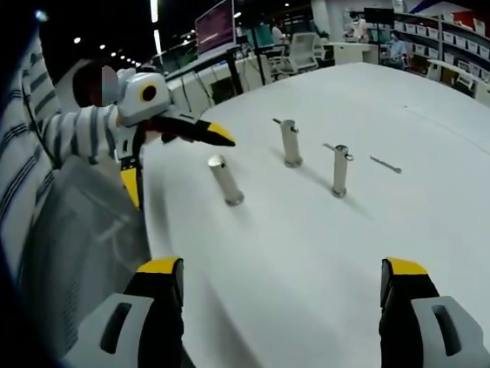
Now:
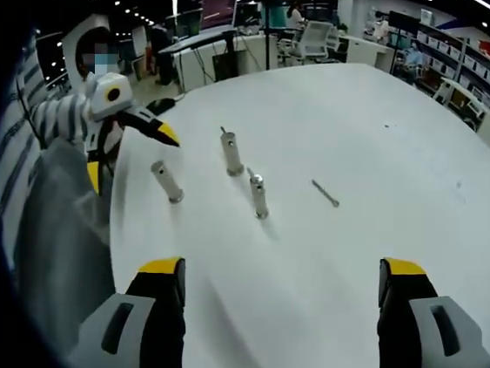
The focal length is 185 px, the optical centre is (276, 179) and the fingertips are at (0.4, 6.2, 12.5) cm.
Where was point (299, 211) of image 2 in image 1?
[372, 183]
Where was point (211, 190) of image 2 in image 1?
[275, 183]
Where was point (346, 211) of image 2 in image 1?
[407, 175]
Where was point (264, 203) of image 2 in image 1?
[343, 180]
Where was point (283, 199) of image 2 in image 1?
[353, 176]
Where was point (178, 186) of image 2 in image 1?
[237, 186]
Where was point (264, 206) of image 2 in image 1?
[342, 183]
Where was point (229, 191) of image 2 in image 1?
[295, 179]
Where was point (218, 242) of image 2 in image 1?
[305, 230]
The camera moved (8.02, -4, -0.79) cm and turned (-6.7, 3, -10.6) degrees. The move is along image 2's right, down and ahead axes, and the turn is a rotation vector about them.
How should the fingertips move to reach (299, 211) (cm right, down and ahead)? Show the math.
Same point in image 1: (372, 183)
Lens distortion: too large to triangulate
Depth ≈ 22.8 cm
Right of the camera ≈ 3.0 cm
Down from the camera ≈ 4.0 cm
Offset = (right, down, depth) − fingertips = (3.0, 4.0, 22.8) − (0.4, 6.2, 12.5) = (2.6, -2.2, 10.3) cm
Would the fingertips close on that exact spot? no
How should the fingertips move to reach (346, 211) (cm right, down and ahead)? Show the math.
Same point in image 1: (407, 175)
Lens distortion: too large to triangulate
Depth ≈ 22.7 cm
Right of the camera ≈ 9.2 cm
Down from the camera ≈ 4.1 cm
Offset = (right, down, depth) − fingertips = (9.2, 4.1, 22.7) − (0.4, 6.2, 12.5) = (8.8, -2.1, 10.2) cm
Would the fingertips close on that exact spot? no
